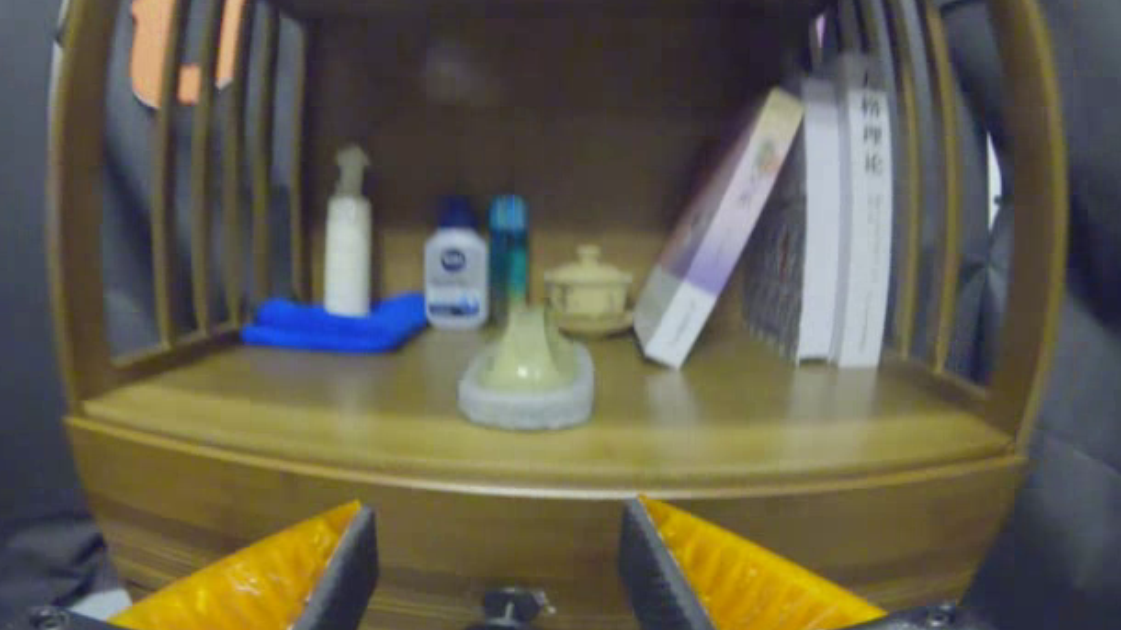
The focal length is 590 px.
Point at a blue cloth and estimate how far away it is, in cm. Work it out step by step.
Position in the image: (293, 326)
Edge pixels: (244, 328), (423, 321)
Span in the image = sqrt((423 - 244)**2 + (328 - 321)**2) = 179 px
Actual span ~ 15.5 cm
Depth = focal length * actual span / span in the image = 590 * 15.5 / 179 = 51.1 cm
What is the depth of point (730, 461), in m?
0.246
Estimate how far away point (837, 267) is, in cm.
38.5
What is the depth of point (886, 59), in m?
0.347
